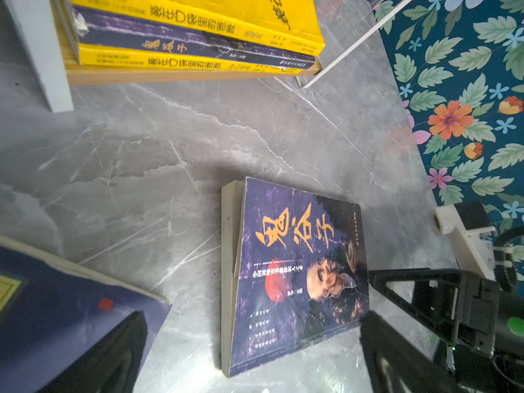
If a robot misplaced the yellow book at [279, 23] onto the dark purple book at [100, 28]'s location, which direction in the image fixes it, left or right? -> Right
If you tore the picture into two strips with a vertical tear separating the dark purple book at [100, 28] from the yellow book at [279, 23], which strip would the dark purple book at [100, 28] be on, the left or right strip? -> Left
Suppose a depth-based mist overlay is applied to the picture. Which of the dark purple book at [100, 28] or the yellow book at [279, 23] would be hidden less by the mist? -> The dark purple book
By the rule that equal-sized things look smaller with distance, which of two equal-sized objects at these positions would seem largest, the yellow book at [279, 23] or the dark purple book at [100, 28]? -> The dark purple book
